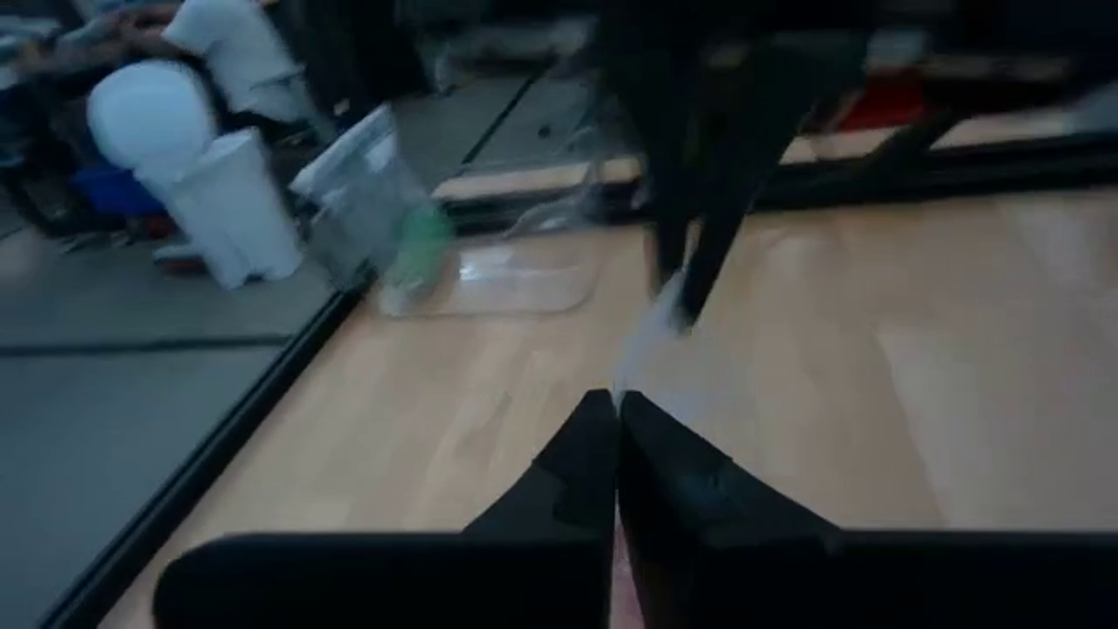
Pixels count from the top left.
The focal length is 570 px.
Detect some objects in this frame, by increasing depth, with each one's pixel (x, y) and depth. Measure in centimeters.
1. clear plastic bag: [696, 376]; 40.3 cm
2. clear plastic tray: [528, 275]; 55.6 cm
3. green plastic bottle: [427, 235]; 59.4 cm
4. clear plastic bag: [577, 208]; 61.8 cm
5. white trash can: [227, 203]; 222.8 cm
6. blue bin: [112, 191]; 256.0 cm
7. red object: [154, 228]; 292.9 cm

